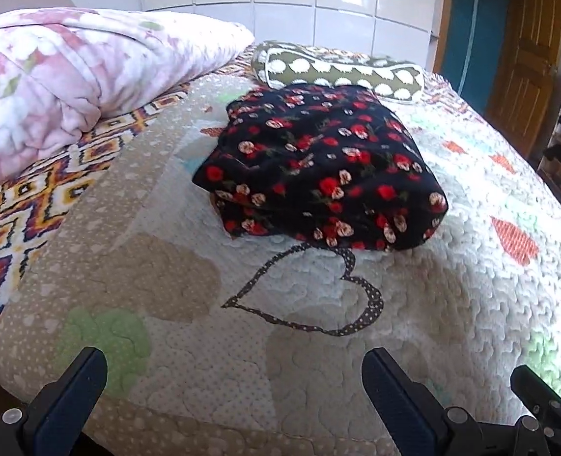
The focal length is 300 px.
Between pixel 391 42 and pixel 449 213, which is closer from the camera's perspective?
pixel 449 213

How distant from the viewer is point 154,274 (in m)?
0.243

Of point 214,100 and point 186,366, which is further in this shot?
point 214,100

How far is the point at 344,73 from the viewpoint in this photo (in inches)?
24.87

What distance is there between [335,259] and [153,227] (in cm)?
18.7

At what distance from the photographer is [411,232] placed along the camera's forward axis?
0.271 metres

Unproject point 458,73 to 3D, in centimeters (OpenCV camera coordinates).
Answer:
(187.7, -162.0, 241.7)

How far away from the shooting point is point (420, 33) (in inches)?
69.64

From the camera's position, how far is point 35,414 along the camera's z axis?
0.158ft

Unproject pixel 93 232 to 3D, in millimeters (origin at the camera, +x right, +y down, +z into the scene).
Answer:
(-199, 1, 277)

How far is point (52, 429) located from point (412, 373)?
0.226 meters

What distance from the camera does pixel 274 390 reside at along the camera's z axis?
0.590ft

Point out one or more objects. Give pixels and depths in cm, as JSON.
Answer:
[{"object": "quilted bedspread", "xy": [189, 376], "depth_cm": 17.9}, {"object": "green dotted pillow", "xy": [336, 69], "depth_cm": 62.7}, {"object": "rolled pink floral blanket", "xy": [7, 100], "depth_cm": 30.2}]

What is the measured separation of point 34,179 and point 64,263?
0.257 metres

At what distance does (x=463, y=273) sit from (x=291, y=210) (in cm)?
19.7

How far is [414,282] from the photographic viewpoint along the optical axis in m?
0.265

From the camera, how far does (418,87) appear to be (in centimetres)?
65.3

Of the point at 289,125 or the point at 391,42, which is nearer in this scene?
the point at 289,125
